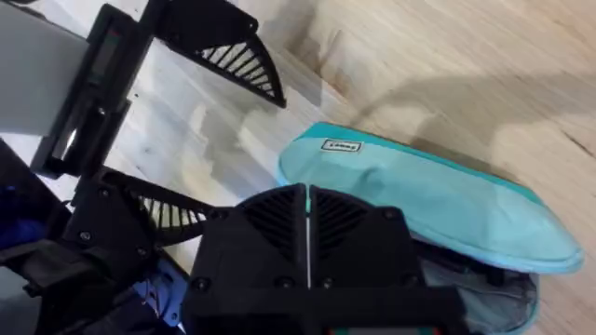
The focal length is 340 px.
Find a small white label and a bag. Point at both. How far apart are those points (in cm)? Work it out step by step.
Small white label: pixel (333, 144), depth ≈ 29.4 cm
Bag: pixel (495, 241), depth ≈ 22.7 cm
Offset in the image plane ≈ 12.3 cm
Depth offset = 29.4 − 22.7 = 6.7 cm
Straight-line distance = √(offset in the image plane² + depth offset²) = √(12.3² + 6.7²) = 14.0 cm
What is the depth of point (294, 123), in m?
0.347
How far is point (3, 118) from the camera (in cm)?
15.4
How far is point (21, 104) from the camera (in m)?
0.159
